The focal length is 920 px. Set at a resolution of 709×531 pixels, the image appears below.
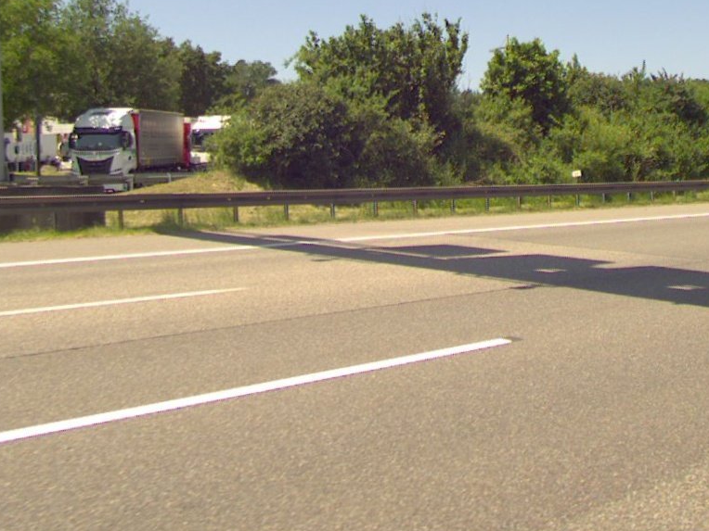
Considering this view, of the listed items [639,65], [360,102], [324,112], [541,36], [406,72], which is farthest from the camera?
[639,65]

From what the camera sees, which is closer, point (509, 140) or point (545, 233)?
point (545, 233)

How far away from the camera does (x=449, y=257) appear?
13302mm

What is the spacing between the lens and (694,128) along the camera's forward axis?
42389 millimetres

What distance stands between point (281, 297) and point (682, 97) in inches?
1474

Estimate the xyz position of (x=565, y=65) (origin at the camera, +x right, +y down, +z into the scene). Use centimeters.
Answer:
(900, -818, 3853)

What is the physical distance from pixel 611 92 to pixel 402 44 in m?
13.1

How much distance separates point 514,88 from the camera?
3766cm

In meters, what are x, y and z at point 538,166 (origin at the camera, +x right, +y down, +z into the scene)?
(6.96, -3.60, 34.65)

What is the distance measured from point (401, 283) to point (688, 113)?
36988 millimetres

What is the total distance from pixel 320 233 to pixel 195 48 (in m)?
56.5

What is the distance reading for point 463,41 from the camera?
32.2m

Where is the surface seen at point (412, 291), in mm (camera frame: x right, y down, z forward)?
(631, 258, 10012)

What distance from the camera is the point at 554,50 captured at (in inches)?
1493

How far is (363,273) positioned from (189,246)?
15.1ft

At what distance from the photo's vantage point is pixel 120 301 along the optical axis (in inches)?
367

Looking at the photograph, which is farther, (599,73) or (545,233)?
(599,73)

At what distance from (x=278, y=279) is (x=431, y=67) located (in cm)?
2149

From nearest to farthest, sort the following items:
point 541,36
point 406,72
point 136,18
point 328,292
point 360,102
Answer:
point 328,292, point 360,102, point 406,72, point 541,36, point 136,18

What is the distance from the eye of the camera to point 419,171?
30533mm

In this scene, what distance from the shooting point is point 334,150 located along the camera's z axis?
28.3 meters

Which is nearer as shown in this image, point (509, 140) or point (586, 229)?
point (586, 229)

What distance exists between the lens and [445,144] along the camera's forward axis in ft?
107
